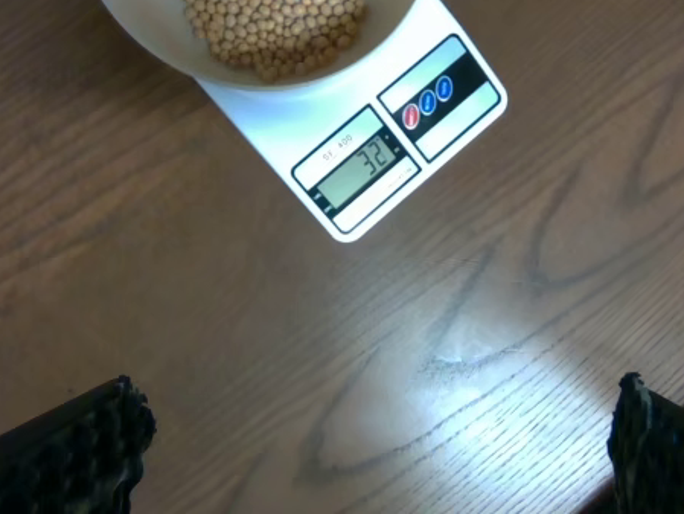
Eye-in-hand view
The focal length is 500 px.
the small white rectangular scale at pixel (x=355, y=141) horizontal offset from tool tip: Left: 1.8cm
the small white rectangular scale offset from the jaw tips along pointing direction: 24.2cm
